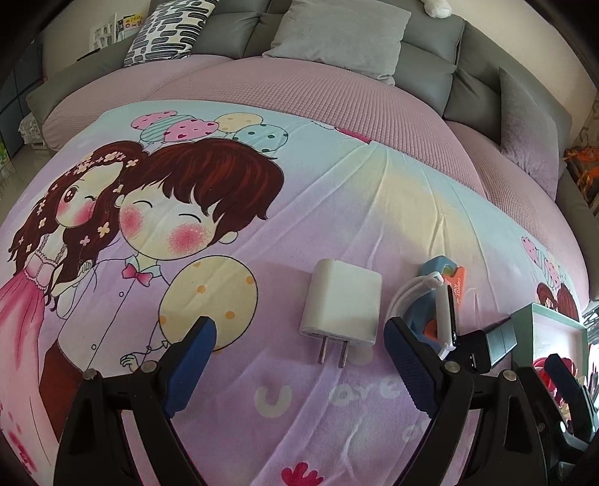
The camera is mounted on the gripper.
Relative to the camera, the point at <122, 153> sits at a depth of 6.9 inches.
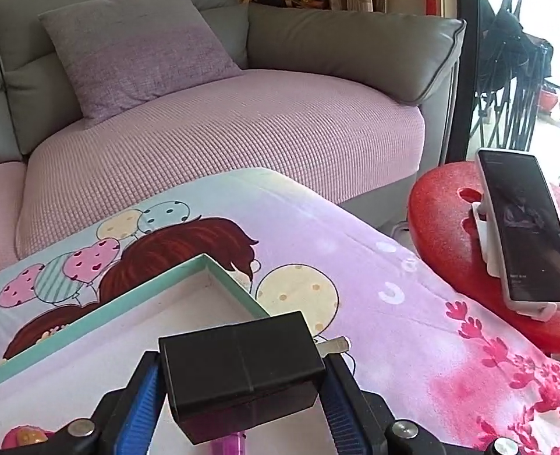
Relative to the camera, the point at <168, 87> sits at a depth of 30.1 inches.
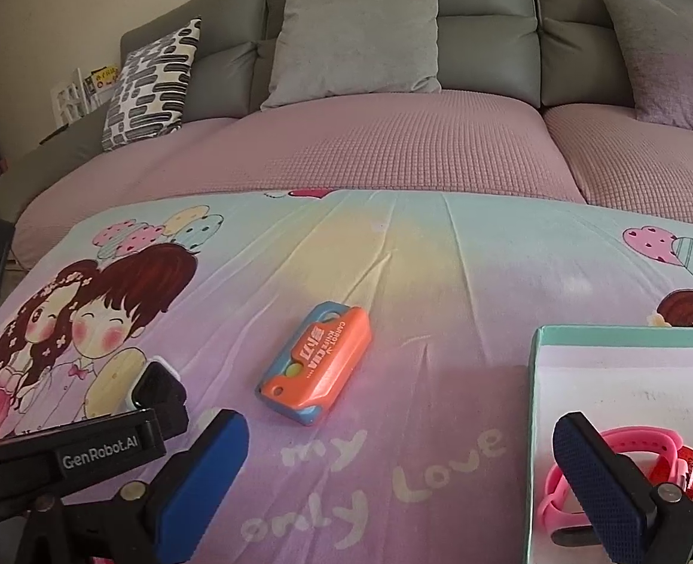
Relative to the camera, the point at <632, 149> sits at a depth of 15.2 inches.
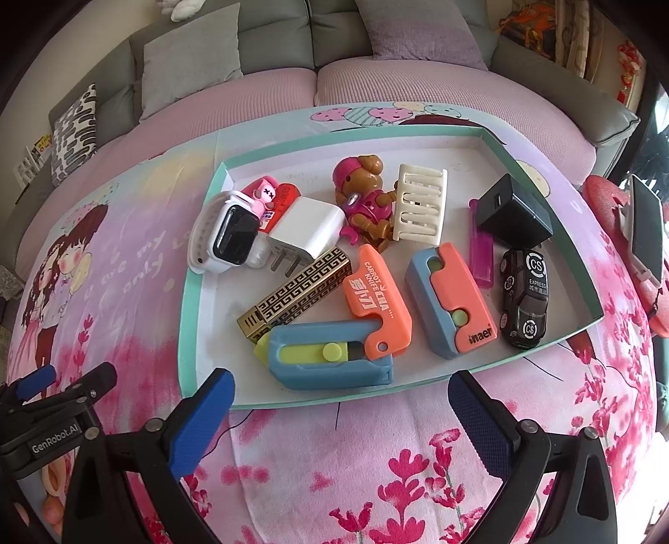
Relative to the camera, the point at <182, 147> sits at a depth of 12.9 inches.
